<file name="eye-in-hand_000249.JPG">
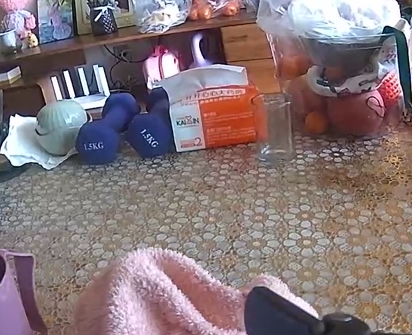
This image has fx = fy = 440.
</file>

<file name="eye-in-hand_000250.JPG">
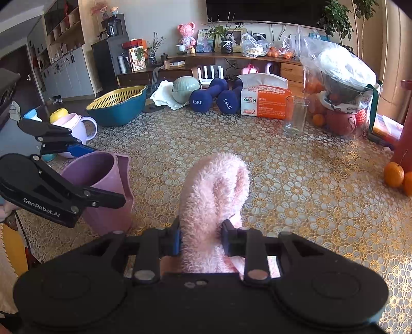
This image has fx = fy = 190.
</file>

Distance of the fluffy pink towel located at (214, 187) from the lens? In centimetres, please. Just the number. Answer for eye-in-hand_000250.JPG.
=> 12.4
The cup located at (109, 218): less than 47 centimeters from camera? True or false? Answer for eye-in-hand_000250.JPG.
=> true
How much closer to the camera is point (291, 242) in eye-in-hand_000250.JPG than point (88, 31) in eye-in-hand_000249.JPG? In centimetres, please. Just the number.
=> 196.4
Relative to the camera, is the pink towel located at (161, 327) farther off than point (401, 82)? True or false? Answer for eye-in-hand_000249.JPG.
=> false
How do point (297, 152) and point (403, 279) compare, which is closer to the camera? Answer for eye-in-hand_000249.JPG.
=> point (403, 279)
